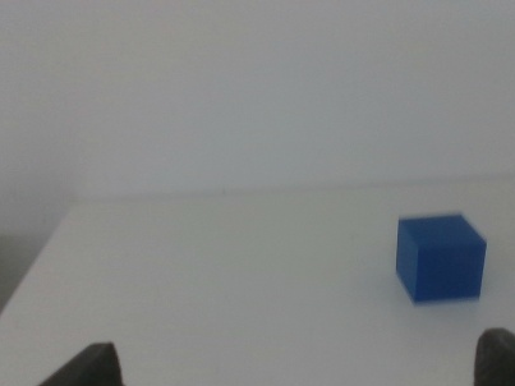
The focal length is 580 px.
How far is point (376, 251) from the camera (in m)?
0.514
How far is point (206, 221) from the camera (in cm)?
58.2
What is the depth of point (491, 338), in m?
0.110
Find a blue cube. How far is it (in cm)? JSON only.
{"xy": [440, 257], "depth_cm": 42.4}
